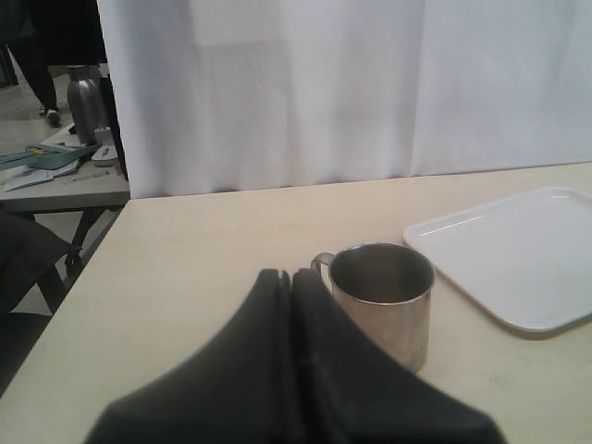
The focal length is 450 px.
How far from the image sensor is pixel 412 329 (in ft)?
1.11

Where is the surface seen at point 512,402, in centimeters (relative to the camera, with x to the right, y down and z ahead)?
(15.9, 14.7, 33.5)

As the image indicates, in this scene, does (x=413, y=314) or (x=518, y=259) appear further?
(x=518, y=259)

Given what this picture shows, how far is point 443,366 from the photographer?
1.208 ft

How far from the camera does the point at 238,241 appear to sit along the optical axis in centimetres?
56.2

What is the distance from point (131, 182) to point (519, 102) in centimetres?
56.2

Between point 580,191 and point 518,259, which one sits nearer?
point 518,259

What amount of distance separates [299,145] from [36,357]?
40.4 centimetres

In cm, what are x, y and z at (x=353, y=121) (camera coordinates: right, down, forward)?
(8.3, -11.1, 63.7)

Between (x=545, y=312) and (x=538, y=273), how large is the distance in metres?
0.06

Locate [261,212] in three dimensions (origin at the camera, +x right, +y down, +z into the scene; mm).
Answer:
(-45, 15, 627)

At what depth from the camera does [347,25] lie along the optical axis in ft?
1.88

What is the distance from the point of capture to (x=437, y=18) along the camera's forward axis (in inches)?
22.51

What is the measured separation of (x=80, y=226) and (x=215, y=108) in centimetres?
55.4

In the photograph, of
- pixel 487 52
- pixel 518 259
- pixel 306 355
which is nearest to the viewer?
pixel 306 355

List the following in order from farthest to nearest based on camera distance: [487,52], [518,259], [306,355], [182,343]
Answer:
[487,52] > [518,259] > [182,343] > [306,355]

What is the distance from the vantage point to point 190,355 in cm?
39.8

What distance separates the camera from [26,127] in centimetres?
337.9

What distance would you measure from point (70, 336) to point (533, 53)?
0.63 metres

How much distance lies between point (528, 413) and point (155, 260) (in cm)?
40.0

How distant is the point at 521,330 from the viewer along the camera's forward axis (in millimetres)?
397

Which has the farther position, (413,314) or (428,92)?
(428,92)

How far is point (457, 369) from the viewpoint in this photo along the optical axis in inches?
14.38
